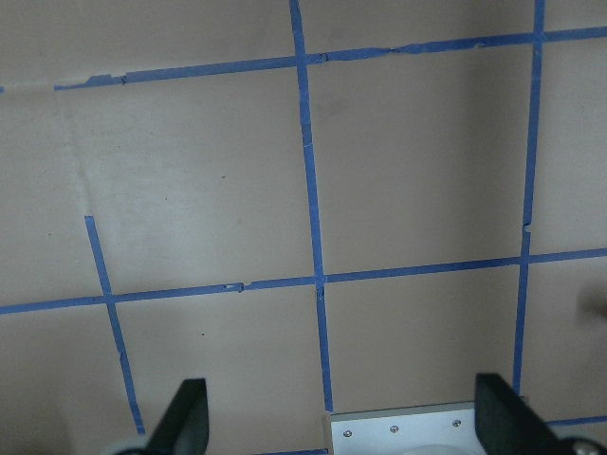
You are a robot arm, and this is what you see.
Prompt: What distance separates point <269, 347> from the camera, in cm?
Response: 53.6 cm

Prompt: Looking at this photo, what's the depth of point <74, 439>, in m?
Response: 0.570 m

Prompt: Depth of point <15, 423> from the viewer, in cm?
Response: 56.1 cm

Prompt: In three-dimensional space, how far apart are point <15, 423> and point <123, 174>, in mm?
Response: 366 mm

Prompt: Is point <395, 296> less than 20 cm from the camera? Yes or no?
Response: No

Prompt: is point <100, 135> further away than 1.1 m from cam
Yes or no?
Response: No

